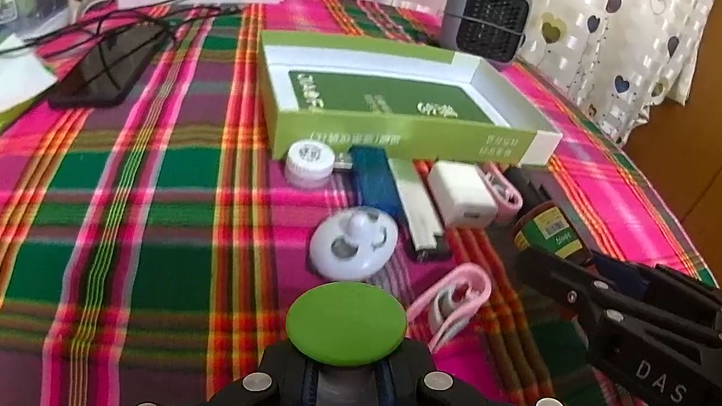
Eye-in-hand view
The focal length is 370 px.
Measured from the camera, the closer of the pink clip at (449, 315) and the green suction knob is the green suction knob.
For the green suction knob, the width is 1.3 inches.
